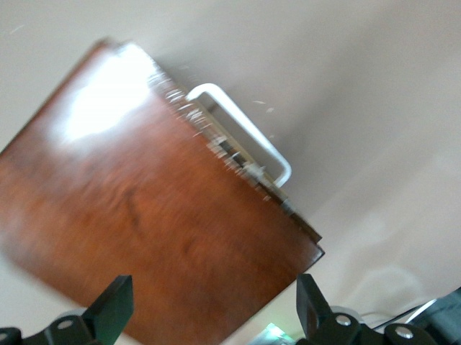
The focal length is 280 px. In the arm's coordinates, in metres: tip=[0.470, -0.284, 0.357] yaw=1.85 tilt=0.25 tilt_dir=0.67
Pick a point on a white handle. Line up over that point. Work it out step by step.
White handle: pixel (213, 90)
Where the gripper would land: (209, 189)
Gap right in the image ≈ 0.015 m
Gap up in the image ≈ 0.102 m
Image right, in the arm's axes = (cos(yaw), sin(yaw)) = (cos(1.85), sin(1.85)) = (-0.276, 0.961)
Image up, in the arm's axes = (-sin(yaw), cos(yaw)) = (-0.961, -0.276)
Move = gap right * image right + gap up * image up = 0.015 * (-0.276, 0.961) + 0.102 * (-0.961, -0.276) = (-0.102, -0.014) m
Goal = tip + move = (0.470, -0.284) + (-0.102, -0.014) = (0.368, -0.298) m
Distance to move = sqrt((-0.102)^2 + (-0.014)^2) = 0.103 m
Lined up before the move (within 0.02 m)? 0.103 >= 0.02, so no
